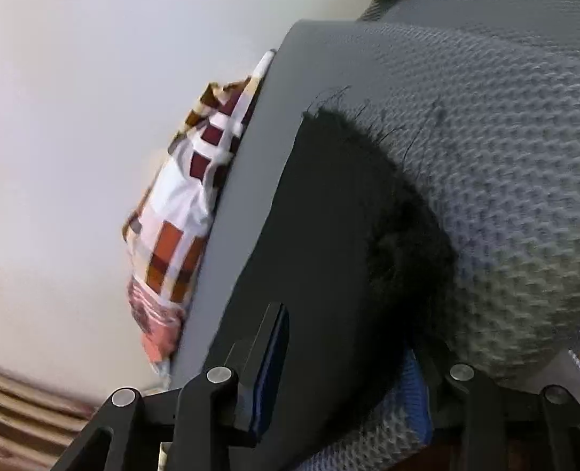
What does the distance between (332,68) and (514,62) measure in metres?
0.189

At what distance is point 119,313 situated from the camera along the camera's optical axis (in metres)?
0.978

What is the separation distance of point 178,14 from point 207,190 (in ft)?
1.261

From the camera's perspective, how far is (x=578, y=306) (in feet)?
0.207

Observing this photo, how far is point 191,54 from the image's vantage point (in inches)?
23.75

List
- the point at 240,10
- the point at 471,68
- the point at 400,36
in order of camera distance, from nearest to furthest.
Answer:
1. the point at 471,68
2. the point at 400,36
3. the point at 240,10

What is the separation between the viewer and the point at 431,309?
108mm

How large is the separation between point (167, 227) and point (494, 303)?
63.9 cm

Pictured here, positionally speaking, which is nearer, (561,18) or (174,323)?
(561,18)

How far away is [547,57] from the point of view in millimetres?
75

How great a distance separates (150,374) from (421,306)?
136.2cm

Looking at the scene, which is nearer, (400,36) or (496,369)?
(496,369)

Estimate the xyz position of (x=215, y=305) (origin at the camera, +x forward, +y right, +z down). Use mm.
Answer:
(471, -112, 102)

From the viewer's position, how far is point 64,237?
78.9cm

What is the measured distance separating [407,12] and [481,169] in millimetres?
289

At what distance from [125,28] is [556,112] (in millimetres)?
757

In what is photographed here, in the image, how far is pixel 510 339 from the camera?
0.253 ft

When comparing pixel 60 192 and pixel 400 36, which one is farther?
pixel 60 192

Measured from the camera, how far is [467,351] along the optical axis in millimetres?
90

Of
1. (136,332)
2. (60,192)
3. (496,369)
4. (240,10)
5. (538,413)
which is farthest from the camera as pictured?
(136,332)

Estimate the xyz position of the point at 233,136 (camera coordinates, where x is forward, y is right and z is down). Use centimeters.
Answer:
(58.2, -10.7, -18.0)

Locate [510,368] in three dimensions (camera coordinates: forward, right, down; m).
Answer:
(0.077, 0.065, 0.041)

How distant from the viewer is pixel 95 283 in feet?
2.928
